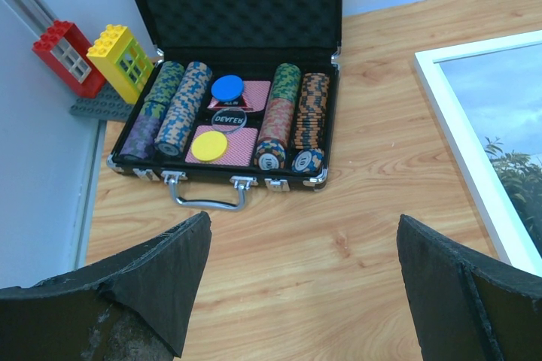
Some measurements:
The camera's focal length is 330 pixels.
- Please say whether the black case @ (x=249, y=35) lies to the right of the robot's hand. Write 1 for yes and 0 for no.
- 0
